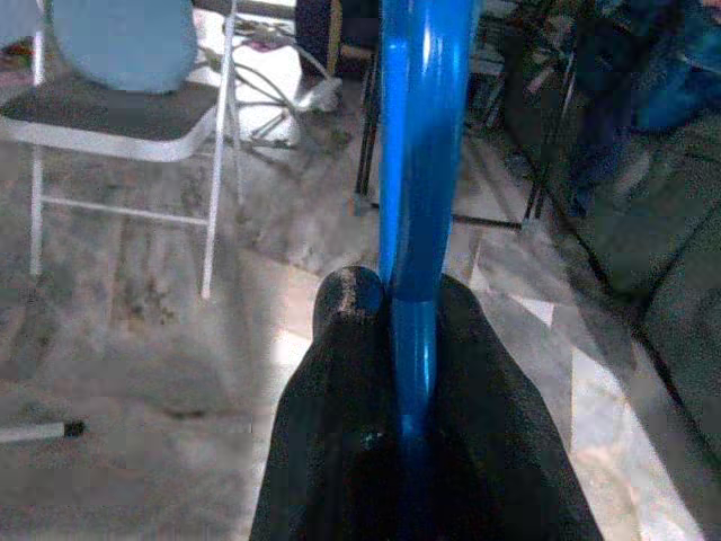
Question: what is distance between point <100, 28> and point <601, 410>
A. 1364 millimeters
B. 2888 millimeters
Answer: A.

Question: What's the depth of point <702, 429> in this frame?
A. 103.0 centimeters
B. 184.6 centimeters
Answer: A.

